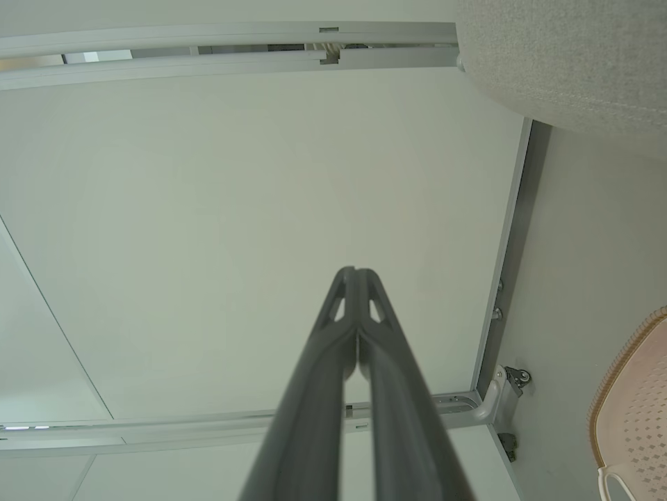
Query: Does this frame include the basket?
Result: Yes
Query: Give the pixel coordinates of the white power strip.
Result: This photo doesn't show any white power strip.
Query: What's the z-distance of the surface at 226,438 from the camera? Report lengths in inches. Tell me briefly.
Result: Seen from the camera, the surface at 226,438 lies at a depth of 41.0 inches.
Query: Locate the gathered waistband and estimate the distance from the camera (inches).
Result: I'd need a view that shows the gathered waistband, and this one doesn't.
